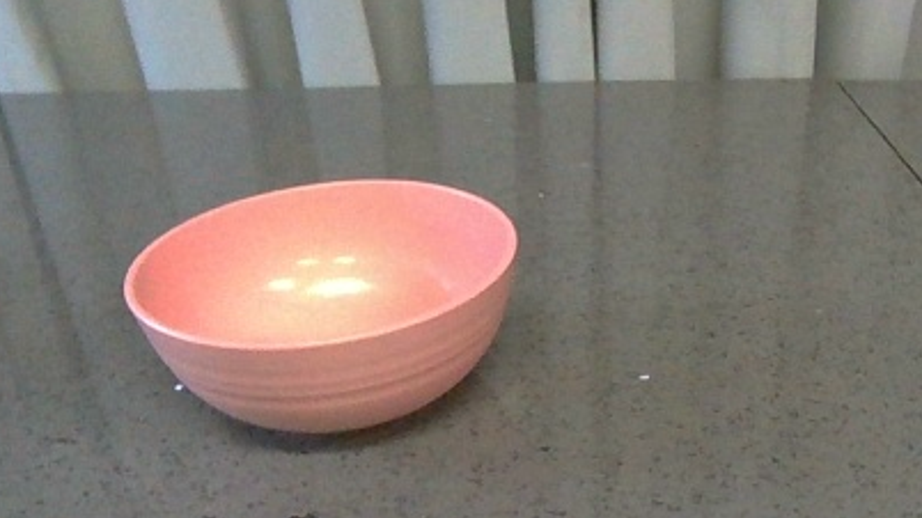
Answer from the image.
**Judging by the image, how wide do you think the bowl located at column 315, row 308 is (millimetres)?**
Somewhere near 116 millimetres.

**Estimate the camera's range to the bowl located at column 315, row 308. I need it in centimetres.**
Approximately 39.0 centimetres.

